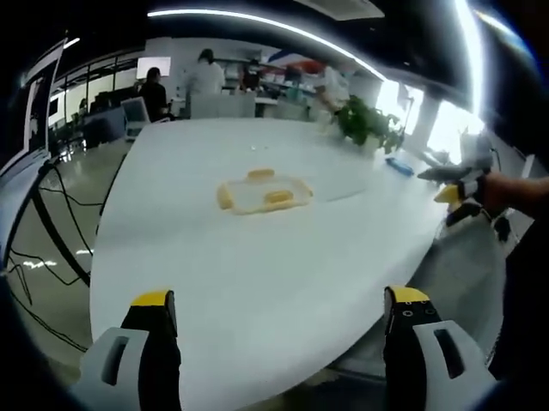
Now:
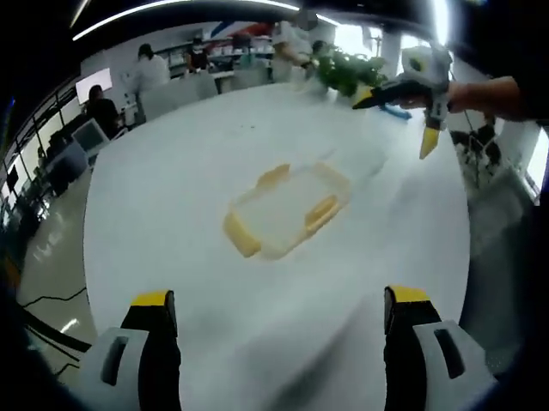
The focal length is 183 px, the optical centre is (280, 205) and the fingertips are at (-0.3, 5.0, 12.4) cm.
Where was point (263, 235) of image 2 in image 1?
[237, 201]
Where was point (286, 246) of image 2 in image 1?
[247, 210]
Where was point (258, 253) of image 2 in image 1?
[229, 209]
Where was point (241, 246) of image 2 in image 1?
[220, 202]
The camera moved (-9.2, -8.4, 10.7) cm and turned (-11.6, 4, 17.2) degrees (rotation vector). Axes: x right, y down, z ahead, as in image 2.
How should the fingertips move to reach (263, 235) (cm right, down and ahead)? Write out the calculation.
In image 1: (237, 201)
Lens distortion: small
Corrected for the turn = (237, 201) rotated by (11.6, -4, -17.2) degrees = (218, 179)
Disparity in y = 179 - 235 = -56 px
Pixels from centre = 179 - 205 = -26 px
Depth = (focal length · move down - pixels from centre · move ahead) / disparity = (183 · (-8.4) - (-26) · 10.7) / (-56) = (-1537.2 - (-278.2)) / (-56) = -1259 / (-56) = 22.5 cm
Right of the camera = (x - centre x) · depth / focal length = (263 - 280) · 22.5 / 183 = -2.1 cm
Down from the camera = (y - centre y) · depth / focal length = (235 - 205) · 22.5 / 183 = 3.7 cm
From the fingertips = (right, down, depth) - fingertips = (-2.1, 3.7, 22.5) - (-0.3, 5.0, 12.4) = (-1.8, -1.3, 10.1) cm
If I closed now, would that point be between the fingertips? no
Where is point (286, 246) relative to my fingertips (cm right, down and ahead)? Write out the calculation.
In image 1: (247, 210)
Lens distortion: small
Corrected for the turn = (247, 210) rotated by (11.6, -4, -17.2) degrees = (231, 185)
Disparity in y = 185 - 246 = -61 px
Pixels from centre = 185 - 205 = -20 px
Depth = (focal length · move down - pixels from centre · move ahead) / disparity = (183 · (-8.4) - (-20) · 10.7) / (-61) = (-1537.2 - (-214)) / (-61) = -1323.2 / (-61) = 21.7 cm
Right of the camera = (x - centre x) · depth / focal length = (286 - 280) · 21.7 / 183 = 0.7 cm
Down from the camera = (y - centre y) · depth / focal length = (246 - 205) · 21.7 / 183 = 4.9 cm
From the fingertips = (right, down, depth) - fingertips = (0.7, 4.9, 21.7) - (-0.3, 5.0, 12.4) = (1.0, -0.1, 9.3) cm
If I closed now, would that point be between the fingertips? no
